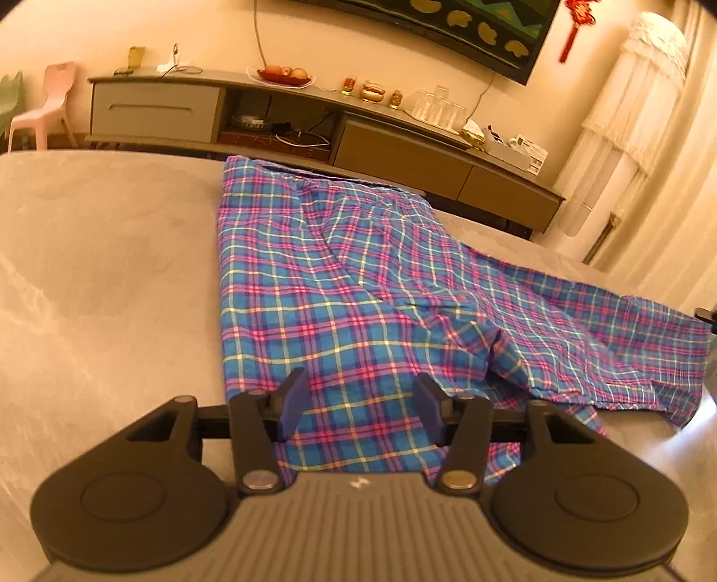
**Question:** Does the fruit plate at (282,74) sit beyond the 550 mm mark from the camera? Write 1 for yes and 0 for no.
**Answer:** 1

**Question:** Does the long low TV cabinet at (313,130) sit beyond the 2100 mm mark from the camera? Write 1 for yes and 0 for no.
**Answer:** 0

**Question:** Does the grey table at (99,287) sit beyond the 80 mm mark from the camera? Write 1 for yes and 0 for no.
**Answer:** 1

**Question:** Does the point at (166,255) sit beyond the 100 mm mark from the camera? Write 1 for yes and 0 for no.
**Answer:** 1

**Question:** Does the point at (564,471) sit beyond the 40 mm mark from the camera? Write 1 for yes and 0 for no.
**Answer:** 1

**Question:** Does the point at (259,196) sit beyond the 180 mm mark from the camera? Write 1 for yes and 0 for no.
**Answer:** 1

